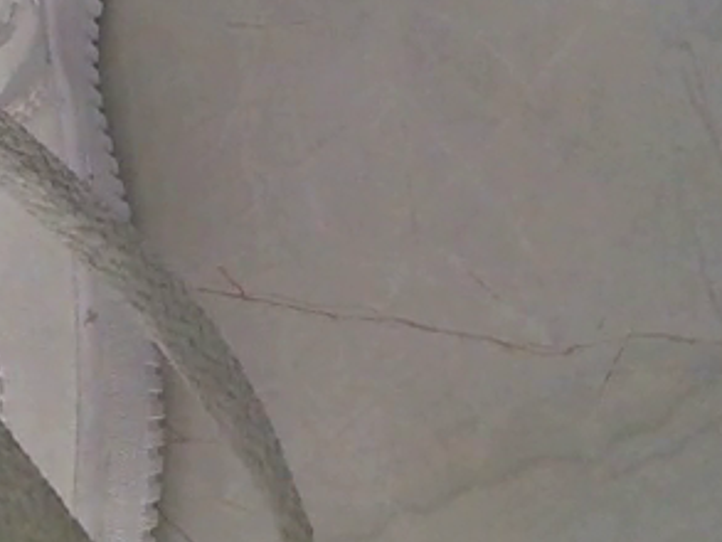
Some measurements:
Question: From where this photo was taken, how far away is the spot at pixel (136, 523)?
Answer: Depth: 0.175 meters.

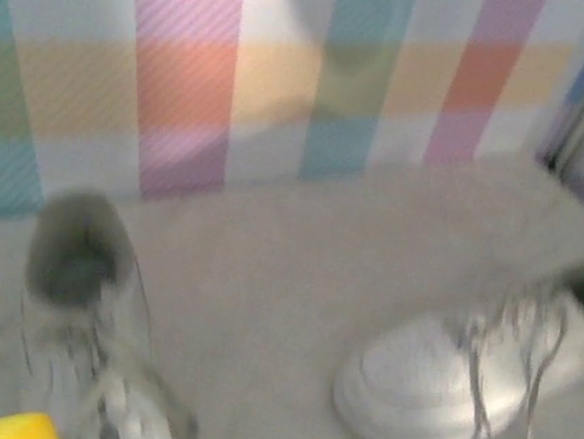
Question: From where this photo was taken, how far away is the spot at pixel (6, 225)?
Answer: Depth: 0.508 meters.

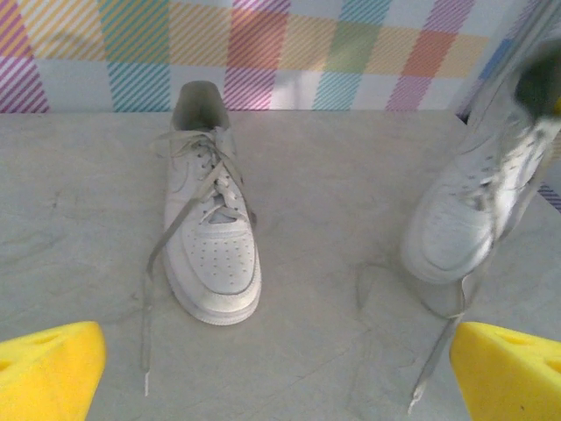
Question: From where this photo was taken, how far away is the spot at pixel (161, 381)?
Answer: Depth: 0.303 meters.

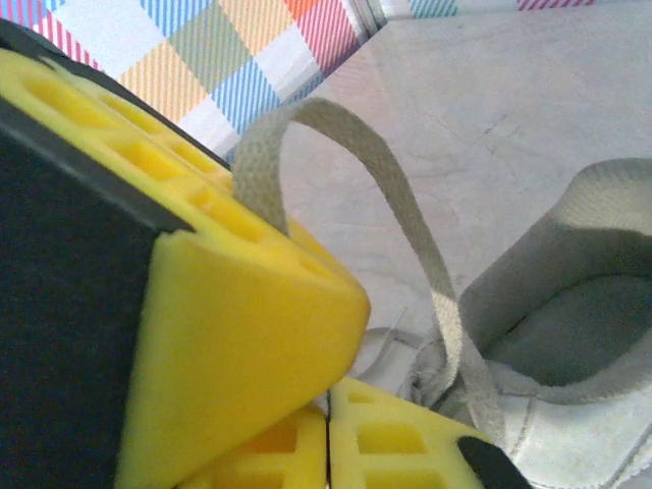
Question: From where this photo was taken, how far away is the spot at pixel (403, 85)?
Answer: Depth: 0.474 meters.

